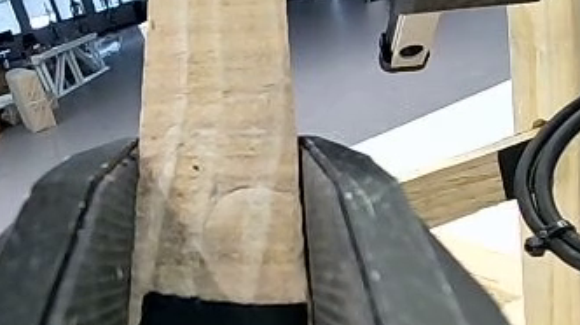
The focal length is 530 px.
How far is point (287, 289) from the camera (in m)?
0.08
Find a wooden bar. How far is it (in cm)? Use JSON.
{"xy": [219, 269], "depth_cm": 8.2}
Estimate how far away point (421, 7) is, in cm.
11.3
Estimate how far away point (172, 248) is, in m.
0.08
